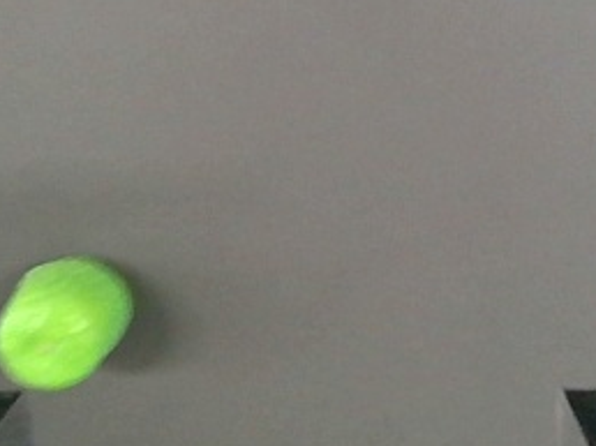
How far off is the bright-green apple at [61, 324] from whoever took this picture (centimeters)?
About 54 cm
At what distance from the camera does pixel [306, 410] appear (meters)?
About 0.62 m
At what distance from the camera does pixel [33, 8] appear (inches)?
About 21 in
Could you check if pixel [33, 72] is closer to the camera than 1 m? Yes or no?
Yes
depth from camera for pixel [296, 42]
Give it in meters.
About 0.54 m
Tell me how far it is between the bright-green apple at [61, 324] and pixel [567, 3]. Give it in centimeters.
About 36 cm
